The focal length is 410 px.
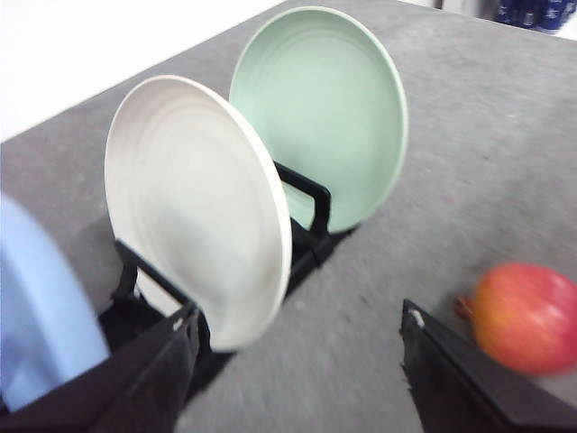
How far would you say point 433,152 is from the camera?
512mm

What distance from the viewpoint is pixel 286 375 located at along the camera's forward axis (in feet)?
1.09

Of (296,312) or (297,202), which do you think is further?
(297,202)

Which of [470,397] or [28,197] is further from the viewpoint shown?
[28,197]

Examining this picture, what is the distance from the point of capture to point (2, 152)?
0.56m

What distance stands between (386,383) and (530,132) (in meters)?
0.39

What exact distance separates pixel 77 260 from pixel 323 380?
0.913ft

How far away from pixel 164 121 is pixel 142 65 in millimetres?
427

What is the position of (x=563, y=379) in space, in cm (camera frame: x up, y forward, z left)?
(-12.5, 31.4, -20.2)

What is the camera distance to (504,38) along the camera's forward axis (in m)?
0.71

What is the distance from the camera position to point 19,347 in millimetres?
307

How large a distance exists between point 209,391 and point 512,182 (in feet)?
1.26

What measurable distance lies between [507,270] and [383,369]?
12.2cm

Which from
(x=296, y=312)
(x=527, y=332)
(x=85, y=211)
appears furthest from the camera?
(x=85, y=211)

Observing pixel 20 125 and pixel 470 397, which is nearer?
pixel 470 397

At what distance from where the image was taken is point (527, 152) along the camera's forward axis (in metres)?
0.50

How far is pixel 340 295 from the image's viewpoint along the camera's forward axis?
0.38 metres

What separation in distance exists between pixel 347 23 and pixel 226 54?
43.4 centimetres

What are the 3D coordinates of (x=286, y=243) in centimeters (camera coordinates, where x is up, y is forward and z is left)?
(-1.8, 27.0, 0.9)

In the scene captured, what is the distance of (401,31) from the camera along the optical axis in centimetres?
75.5

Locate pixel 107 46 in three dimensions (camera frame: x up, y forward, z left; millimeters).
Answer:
(259, 629, 294)

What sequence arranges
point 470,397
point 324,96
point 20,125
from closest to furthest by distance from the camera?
point 470,397 → point 324,96 → point 20,125

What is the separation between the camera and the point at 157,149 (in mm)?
349
